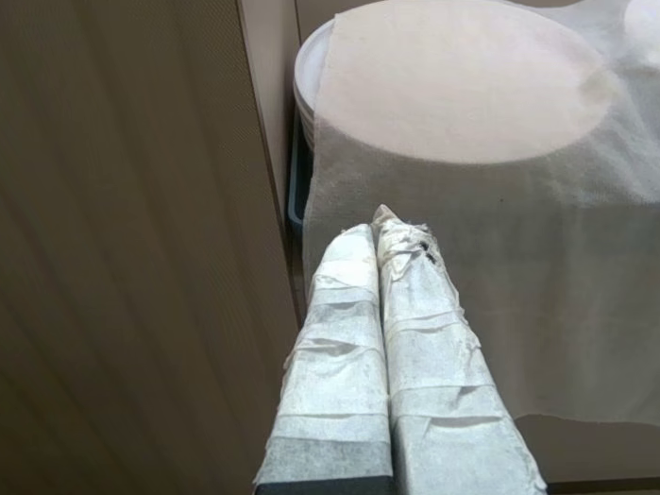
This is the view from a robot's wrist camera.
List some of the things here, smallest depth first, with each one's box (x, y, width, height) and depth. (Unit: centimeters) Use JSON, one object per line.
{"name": "dark tray", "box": [286, 112, 27, 128], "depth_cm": 46.1}
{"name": "round white container", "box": [294, 20, 38, 127], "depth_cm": 49.3}

